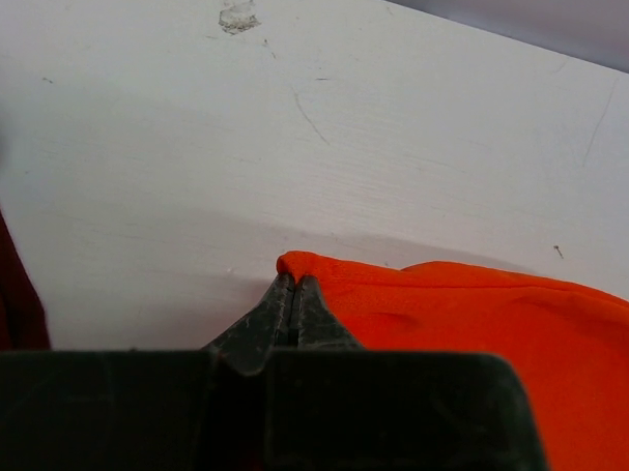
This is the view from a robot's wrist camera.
Q: Tell me whether point (540, 219) is closer to the camera than point (574, 30). Return a boolean.
A: true
Q: depth from camera for point (595, 444)
(in cm)
A: Somewhere near 21.4 cm.
Q: Depth to point (11, 212), please. (in cm)
A: I'd say 20.9 cm.
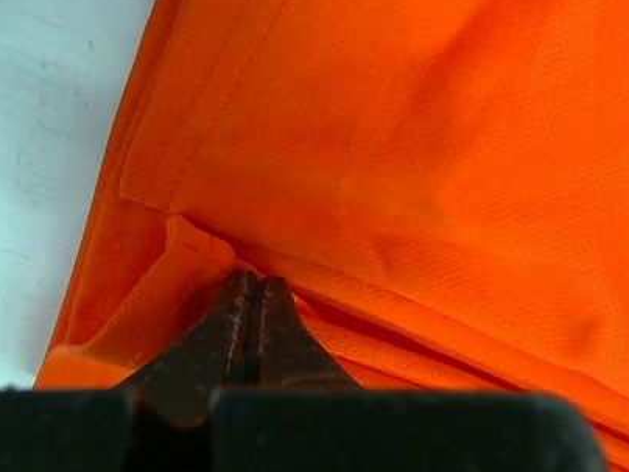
Q: depth from camera for point (16, 192)
(in cm)
A: Somewhere near 15.8 cm.
Q: Depth to point (617, 382), please. (in cm)
A: I'd say 16.2 cm.
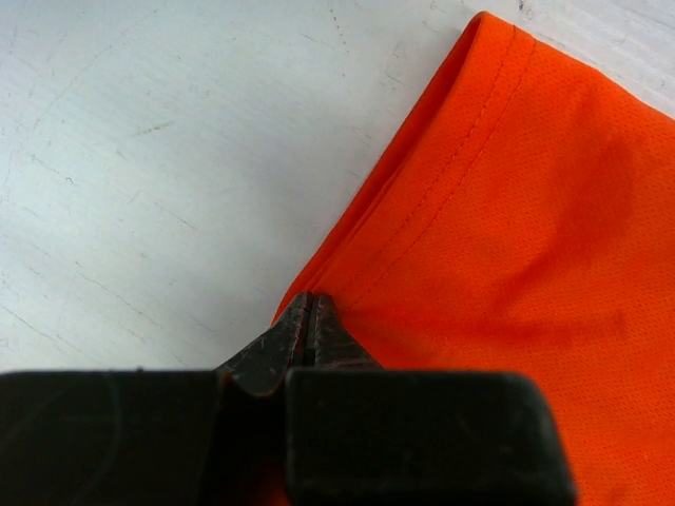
Q: depth from camera for point (619, 235)
(in cm)
A: Somewhere near 13.3 cm.
Q: Depth to point (631, 100), please. (in cm)
A: I'd say 12.7 cm.
